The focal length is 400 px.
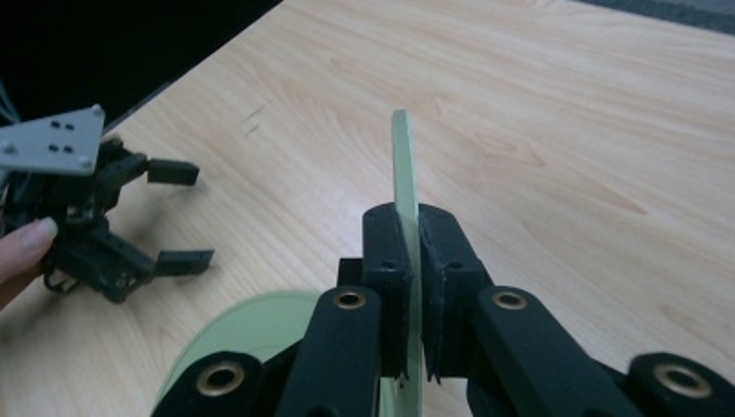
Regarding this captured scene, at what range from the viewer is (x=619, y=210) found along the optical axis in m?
0.259

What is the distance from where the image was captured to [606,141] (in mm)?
289

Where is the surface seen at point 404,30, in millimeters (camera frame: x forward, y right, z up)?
(424, 40, 191)

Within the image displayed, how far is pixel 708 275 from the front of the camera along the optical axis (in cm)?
22.4

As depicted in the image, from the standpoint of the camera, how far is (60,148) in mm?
238

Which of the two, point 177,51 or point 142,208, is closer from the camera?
point 142,208

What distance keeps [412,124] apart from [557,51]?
0.481 ft

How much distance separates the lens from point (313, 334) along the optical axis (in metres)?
0.063

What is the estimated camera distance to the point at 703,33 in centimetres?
32.0

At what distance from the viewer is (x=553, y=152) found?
11.64 inches

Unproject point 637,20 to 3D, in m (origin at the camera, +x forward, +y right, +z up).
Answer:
(0.347, 0.240, 0.166)

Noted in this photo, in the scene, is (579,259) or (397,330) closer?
(397,330)

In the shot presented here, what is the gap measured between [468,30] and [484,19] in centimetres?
2.2

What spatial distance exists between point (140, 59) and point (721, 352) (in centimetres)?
101.8

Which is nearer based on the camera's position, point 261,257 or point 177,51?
point 261,257

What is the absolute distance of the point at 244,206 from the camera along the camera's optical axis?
346 millimetres

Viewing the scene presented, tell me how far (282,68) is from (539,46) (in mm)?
266

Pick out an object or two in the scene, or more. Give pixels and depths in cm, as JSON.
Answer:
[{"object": "flat plate", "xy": [250, 330], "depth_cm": 27.2}]
